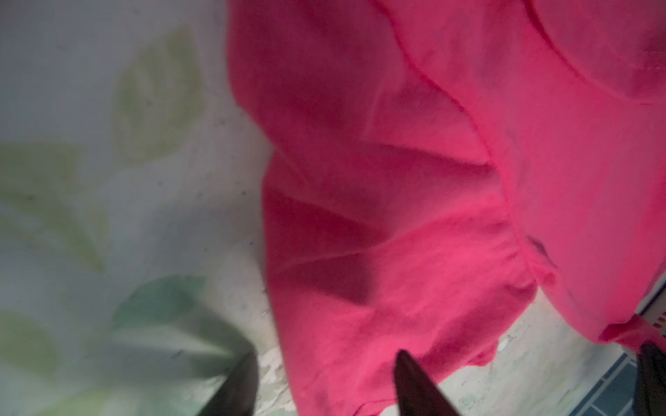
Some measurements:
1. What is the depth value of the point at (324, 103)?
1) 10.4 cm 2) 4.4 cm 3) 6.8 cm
3) 6.8 cm
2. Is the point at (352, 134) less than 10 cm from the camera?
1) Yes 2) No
1) Yes
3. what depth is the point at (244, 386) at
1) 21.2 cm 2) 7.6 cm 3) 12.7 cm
2) 7.6 cm
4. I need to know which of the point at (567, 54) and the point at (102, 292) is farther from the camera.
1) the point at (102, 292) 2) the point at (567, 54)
2) the point at (567, 54)
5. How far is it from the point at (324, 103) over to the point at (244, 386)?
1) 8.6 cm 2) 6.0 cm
1) 8.6 cm
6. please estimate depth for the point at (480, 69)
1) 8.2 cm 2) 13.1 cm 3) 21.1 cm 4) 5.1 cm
1) 8.2 cm
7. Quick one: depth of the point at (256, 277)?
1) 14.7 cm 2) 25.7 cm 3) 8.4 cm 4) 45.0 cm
3) 8.4 cm
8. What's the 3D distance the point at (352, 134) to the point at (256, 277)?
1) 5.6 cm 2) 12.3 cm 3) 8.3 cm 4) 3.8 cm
1) 5.6 cm
